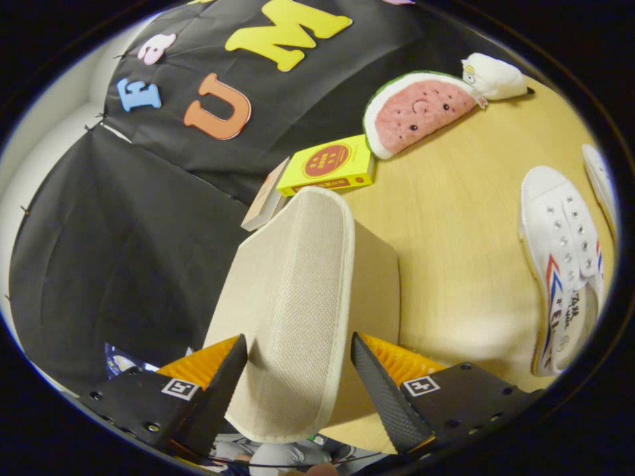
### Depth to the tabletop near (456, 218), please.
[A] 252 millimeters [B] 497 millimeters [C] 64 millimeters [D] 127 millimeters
A

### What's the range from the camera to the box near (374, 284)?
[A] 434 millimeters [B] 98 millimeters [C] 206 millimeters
C

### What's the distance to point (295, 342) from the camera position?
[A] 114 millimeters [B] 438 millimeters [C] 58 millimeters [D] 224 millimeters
A

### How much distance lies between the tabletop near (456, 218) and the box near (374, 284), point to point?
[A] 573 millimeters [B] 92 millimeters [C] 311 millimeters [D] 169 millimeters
D

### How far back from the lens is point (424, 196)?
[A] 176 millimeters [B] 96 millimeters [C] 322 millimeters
C

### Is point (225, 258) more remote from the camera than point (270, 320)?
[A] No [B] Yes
B

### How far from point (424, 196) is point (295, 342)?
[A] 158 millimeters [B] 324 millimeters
B

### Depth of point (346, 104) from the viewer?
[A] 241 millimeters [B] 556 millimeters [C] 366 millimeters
B

